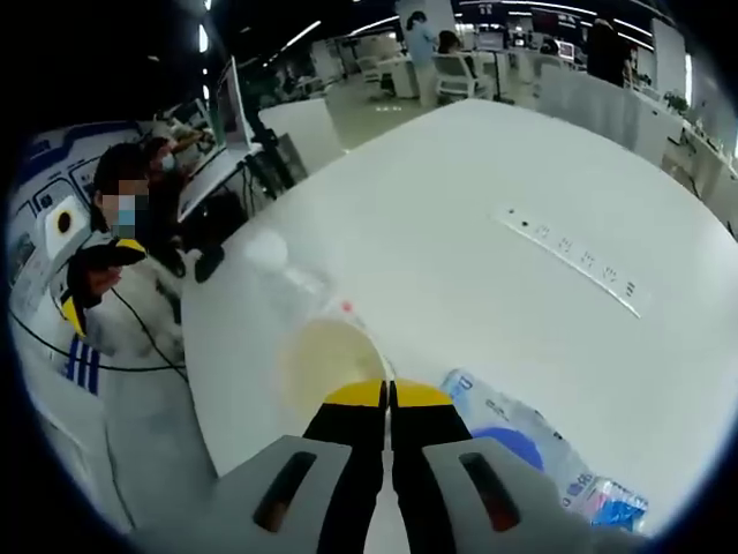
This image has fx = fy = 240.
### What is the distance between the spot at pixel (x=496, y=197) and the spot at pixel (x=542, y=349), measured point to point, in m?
0.262 m

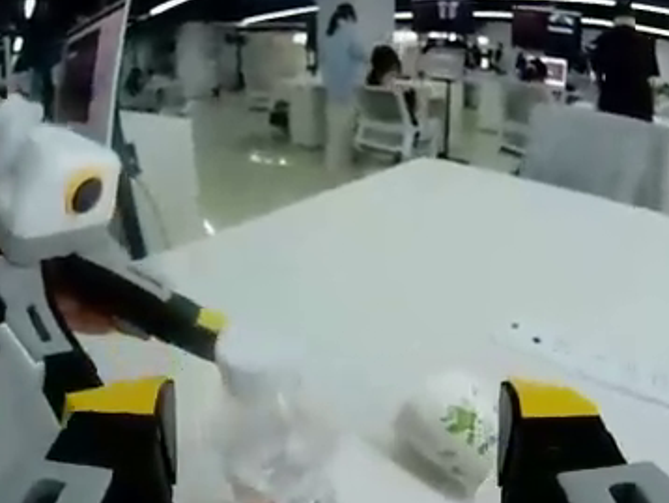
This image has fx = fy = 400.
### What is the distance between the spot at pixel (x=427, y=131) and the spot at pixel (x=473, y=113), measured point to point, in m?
1.211 m

